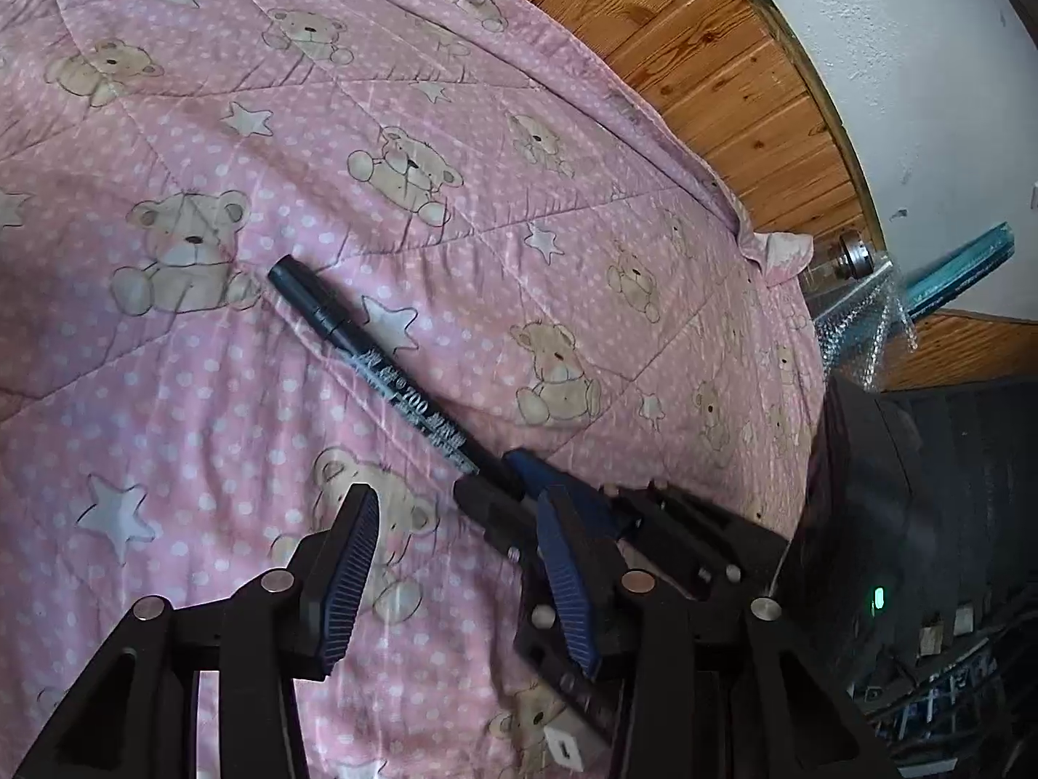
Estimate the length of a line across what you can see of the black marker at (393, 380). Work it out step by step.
Physical size ≈ 12.5 cm
Edges: (276, 263), (504, 490)
Apparent size = √((504 - 276)² + (490 - 263)²) = 322 px
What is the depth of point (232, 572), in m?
0.120
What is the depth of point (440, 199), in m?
0.215
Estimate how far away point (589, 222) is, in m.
0.285
